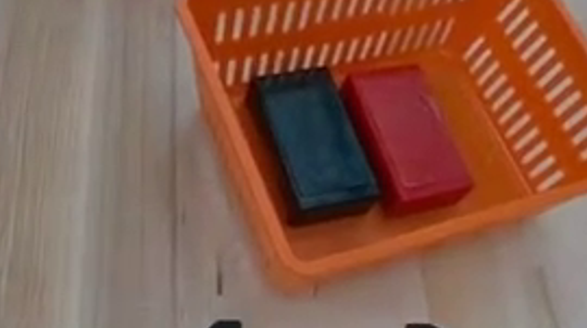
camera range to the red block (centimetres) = 28.9
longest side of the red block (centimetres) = 6.2
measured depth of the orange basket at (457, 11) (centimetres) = 31.1
